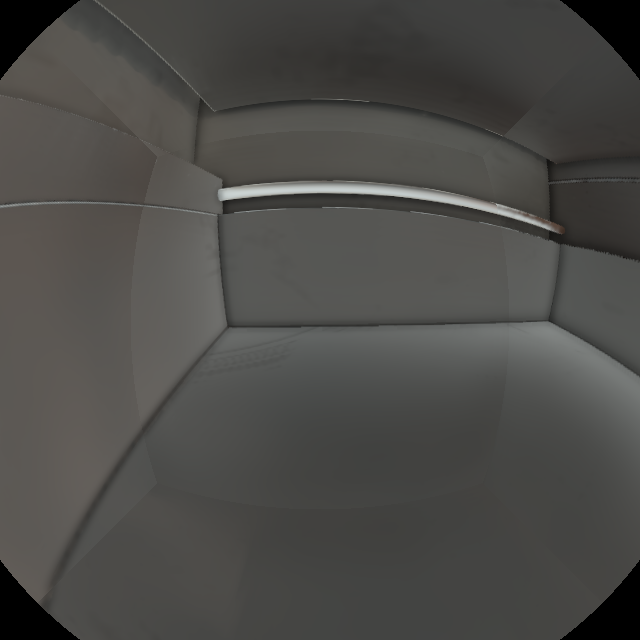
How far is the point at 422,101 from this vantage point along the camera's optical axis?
4.99 inches

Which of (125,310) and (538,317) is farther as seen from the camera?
(538,317)

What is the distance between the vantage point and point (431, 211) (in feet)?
0.617

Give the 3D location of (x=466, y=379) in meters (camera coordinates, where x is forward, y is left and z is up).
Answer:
(0.115, -0.082, -0.033)

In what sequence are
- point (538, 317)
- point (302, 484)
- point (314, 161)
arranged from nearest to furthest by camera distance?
point (302, 484) → point (314, 161) → point (538, 317)

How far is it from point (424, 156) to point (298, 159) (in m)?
0.114

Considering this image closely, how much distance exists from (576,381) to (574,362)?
0.036m

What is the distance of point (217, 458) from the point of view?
0.072 metres

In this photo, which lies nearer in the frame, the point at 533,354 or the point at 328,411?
the point at 328,411

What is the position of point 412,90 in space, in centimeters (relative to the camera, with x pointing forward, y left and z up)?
(11.4, -7.0, 17.4)

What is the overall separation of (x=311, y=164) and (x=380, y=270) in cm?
10.8

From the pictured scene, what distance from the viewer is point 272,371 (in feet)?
0.430

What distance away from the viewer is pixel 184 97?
120 millimetres

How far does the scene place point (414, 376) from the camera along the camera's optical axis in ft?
0.402

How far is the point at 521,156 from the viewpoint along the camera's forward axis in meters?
0.159

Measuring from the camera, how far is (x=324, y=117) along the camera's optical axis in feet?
0.522

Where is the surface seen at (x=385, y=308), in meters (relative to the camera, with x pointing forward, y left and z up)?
(0.192, -0.053, 0.009)

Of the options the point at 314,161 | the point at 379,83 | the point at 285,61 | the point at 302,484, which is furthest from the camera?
the point at 314,161

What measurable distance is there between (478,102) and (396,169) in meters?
0.100

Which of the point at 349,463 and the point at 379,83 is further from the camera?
the point at 379,83

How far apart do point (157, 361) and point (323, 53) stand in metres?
0.199

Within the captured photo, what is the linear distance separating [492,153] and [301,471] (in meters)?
0.305

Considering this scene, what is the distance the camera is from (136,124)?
84mm
